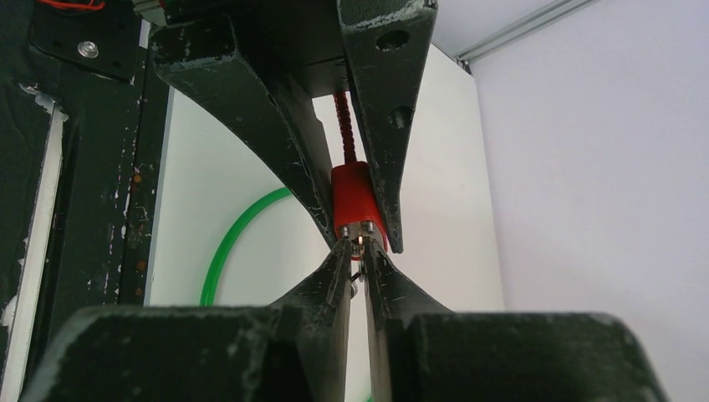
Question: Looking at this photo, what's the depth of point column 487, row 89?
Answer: 89.6 centimetres

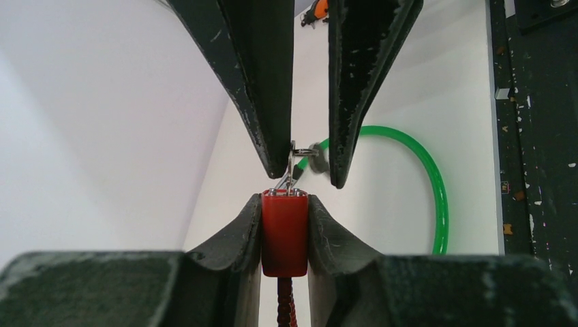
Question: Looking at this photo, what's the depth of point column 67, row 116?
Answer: 64.5 centimetres

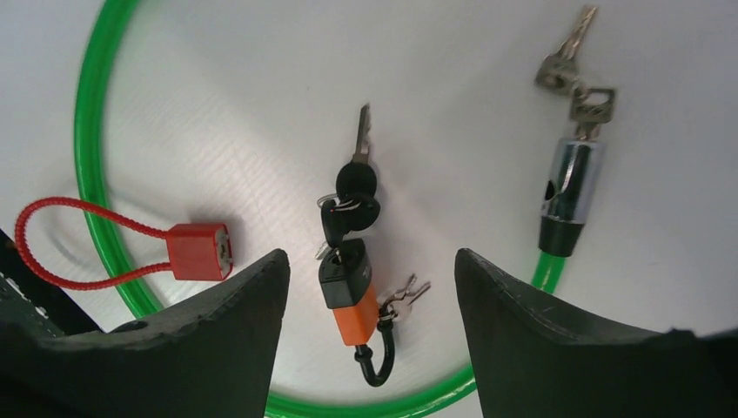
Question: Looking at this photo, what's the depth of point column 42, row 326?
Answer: 27.2 centimetres

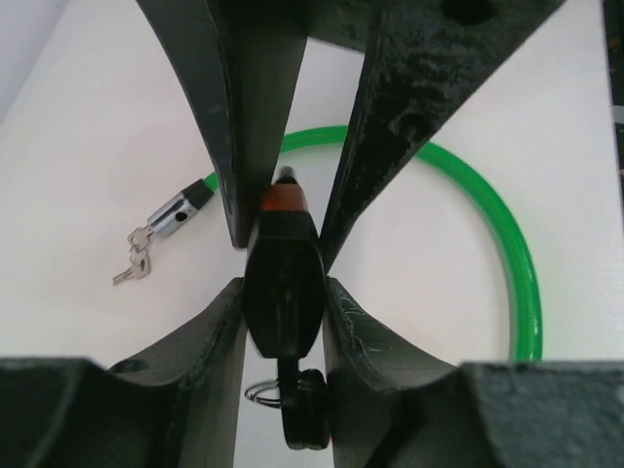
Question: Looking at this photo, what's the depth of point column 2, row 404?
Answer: 3.1 centimetres

